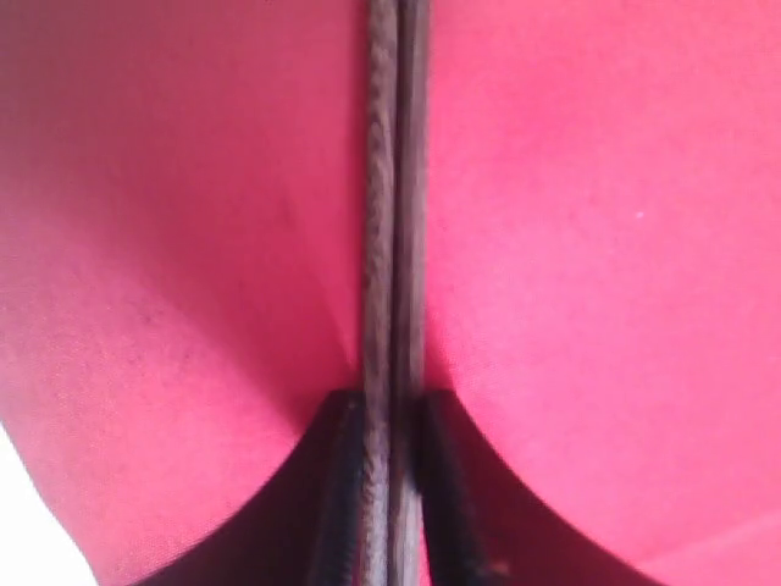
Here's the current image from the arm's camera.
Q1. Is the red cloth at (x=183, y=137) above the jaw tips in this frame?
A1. yes

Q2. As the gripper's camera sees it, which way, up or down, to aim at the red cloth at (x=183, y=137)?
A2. up

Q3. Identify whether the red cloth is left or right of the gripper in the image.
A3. left

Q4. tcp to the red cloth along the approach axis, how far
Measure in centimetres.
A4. 1.4 cm

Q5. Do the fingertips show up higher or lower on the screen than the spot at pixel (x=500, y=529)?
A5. higher

